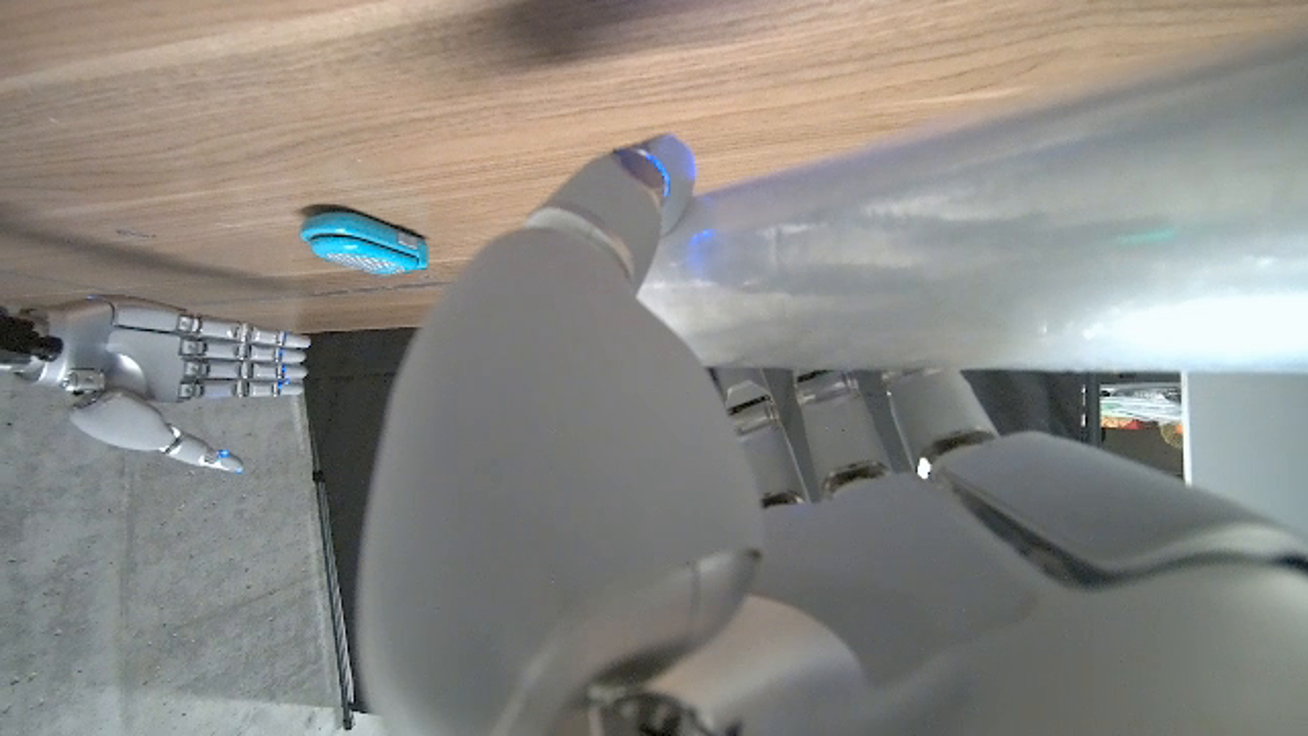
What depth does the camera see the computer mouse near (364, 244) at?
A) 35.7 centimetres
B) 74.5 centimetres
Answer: A)
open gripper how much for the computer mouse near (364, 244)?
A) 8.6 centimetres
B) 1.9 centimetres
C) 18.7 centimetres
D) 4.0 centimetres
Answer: D)
